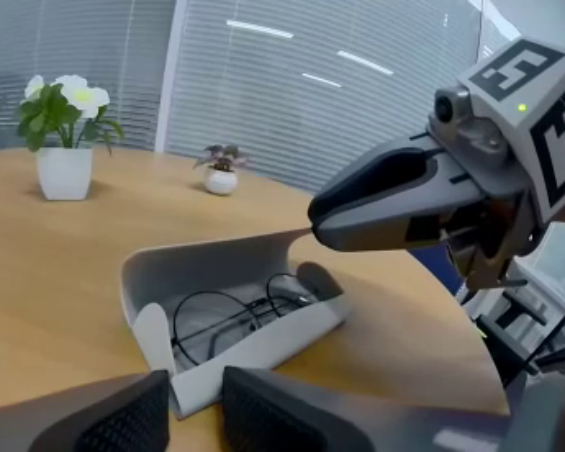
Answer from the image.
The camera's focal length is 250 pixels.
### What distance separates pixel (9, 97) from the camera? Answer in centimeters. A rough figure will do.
Around 53 cm

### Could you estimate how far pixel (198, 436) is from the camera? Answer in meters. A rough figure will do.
Around 0.08 m

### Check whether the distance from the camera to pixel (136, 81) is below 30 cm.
No

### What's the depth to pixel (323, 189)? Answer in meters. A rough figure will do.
Around 0.20 m

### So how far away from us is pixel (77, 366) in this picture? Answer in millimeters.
Around 80 mm

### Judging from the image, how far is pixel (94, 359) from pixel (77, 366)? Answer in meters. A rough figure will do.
Around 0.01 m

